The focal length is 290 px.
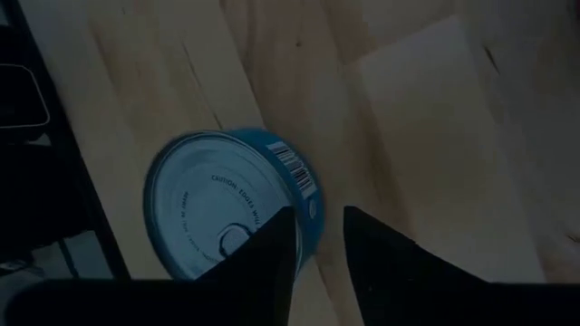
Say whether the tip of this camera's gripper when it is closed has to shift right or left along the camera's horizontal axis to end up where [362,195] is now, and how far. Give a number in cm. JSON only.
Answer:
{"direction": "right", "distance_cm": 2.3}

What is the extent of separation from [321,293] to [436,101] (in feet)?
0.359

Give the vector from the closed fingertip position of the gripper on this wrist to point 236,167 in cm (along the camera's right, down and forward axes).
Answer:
(-3.2, -1.8, 1.0)

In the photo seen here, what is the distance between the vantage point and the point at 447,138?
0.385ft

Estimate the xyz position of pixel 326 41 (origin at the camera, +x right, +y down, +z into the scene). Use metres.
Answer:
(0.016, -0.054, 0.128)

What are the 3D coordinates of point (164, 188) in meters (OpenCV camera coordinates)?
(-0.058, 0.011, 0.137)

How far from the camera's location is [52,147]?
0.681 feet

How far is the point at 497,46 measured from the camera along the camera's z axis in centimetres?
10.5

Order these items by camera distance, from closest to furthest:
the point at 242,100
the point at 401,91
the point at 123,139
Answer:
the point at 401,91 → the point at 242,100 → the point at 123,139

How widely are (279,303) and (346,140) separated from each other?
8.6 cm

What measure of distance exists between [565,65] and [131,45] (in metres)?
0.205

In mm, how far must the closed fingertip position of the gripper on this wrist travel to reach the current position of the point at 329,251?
47

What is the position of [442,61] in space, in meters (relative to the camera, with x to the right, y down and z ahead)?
(0.059, -0.040, 0.113)

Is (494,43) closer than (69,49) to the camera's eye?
Yes

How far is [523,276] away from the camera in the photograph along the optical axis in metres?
0.116

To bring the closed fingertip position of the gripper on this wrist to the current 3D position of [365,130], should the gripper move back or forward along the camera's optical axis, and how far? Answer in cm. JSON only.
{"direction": "forward", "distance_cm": 2.0}

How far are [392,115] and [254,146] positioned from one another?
6.0 cm

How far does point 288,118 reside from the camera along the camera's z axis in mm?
143

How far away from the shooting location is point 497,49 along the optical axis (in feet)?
0.345

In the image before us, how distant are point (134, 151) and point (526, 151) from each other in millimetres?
206

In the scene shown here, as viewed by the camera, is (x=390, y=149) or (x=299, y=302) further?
(x=299, y=302)

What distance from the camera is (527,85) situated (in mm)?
104

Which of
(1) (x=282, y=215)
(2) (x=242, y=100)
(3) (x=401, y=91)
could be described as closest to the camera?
(1) (x=282, y=215)

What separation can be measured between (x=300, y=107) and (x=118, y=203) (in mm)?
153

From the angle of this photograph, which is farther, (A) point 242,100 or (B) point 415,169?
(A) point 242,100

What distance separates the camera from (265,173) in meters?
0.116

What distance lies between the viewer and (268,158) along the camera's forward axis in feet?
0.380
